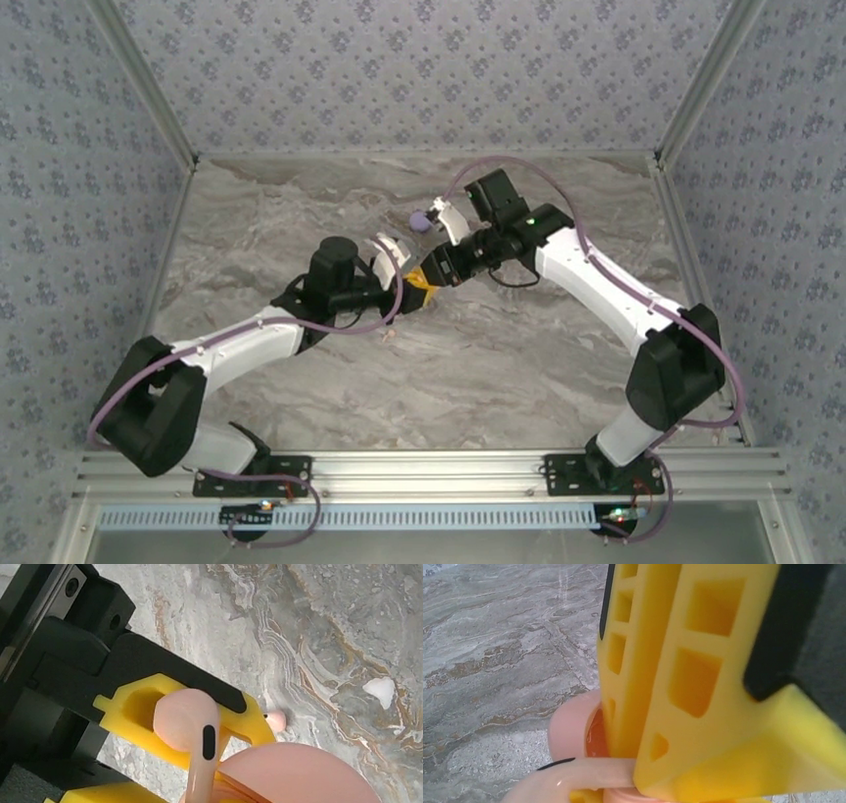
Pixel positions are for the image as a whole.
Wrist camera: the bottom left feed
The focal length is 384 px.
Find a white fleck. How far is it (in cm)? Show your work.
Location: (380, 691)
Endpoints: (371, 679), (393, 698)
Size in the image = sqrt((393 - 371)^2 + (698 - 679)^2) = 29 px
Physical size: about 1.9 cm
Depth = focal length * physical size / size in the image = 384 * 1.9 / 29 = 25.2 cm
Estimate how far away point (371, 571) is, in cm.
27.6
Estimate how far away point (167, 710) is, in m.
0.09
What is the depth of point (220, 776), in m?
0.09
